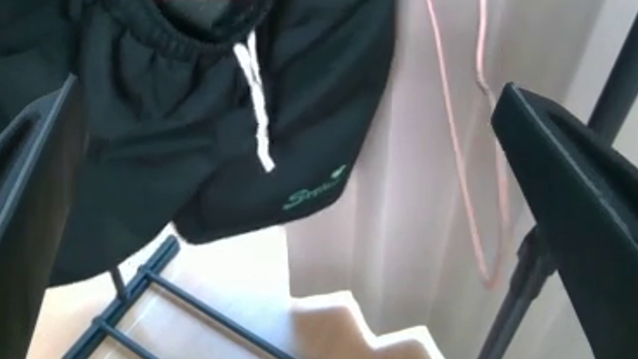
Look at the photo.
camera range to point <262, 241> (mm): 1442
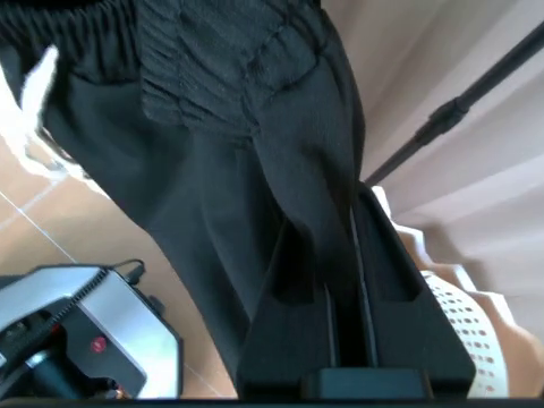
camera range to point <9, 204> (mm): 1104
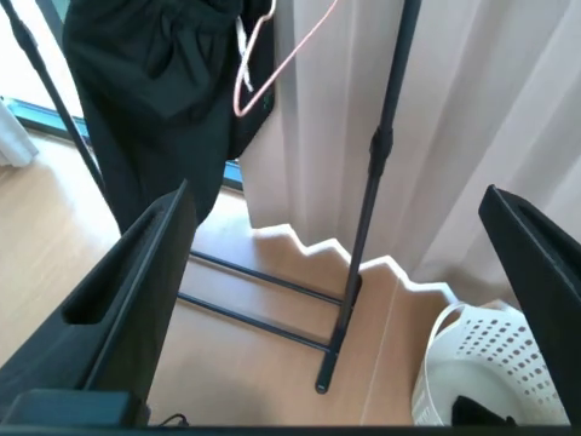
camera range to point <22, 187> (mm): 1567
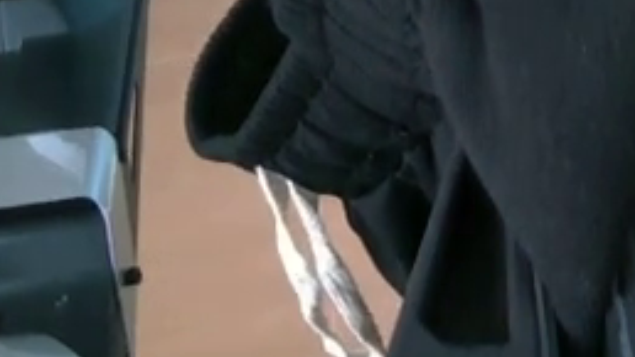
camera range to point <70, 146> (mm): 464
